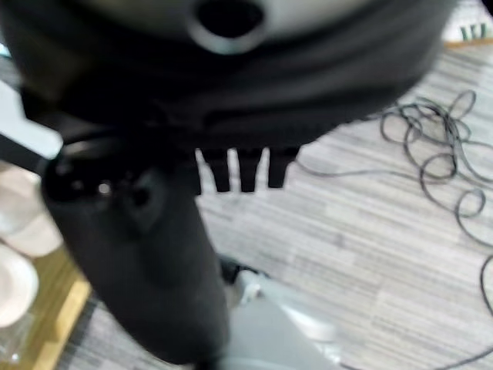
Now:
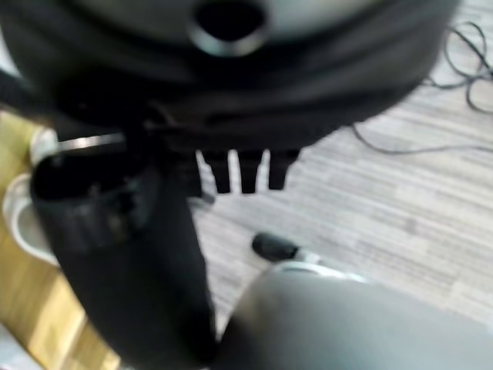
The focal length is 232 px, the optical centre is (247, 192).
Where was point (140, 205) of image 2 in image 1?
on the gripper
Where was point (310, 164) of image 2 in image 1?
hidden
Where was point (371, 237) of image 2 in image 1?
[307, 251]
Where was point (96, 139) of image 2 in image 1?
moved
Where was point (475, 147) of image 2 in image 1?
[388, 171]
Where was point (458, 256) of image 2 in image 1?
[380, 266]
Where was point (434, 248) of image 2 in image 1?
[360, 260]
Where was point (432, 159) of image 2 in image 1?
[355, 181]
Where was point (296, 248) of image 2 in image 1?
[239, 266]
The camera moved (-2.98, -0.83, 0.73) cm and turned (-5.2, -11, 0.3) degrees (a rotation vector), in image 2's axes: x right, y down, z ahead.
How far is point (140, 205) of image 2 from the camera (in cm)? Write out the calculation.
In image 1: it moves with the camera, so can't triangulate
Depth by eye ≈ 6.9 cm
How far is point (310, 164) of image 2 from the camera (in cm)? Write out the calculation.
In image 1: hidden, so can't triangulate
Depth by eye ≈ 58.7 cm
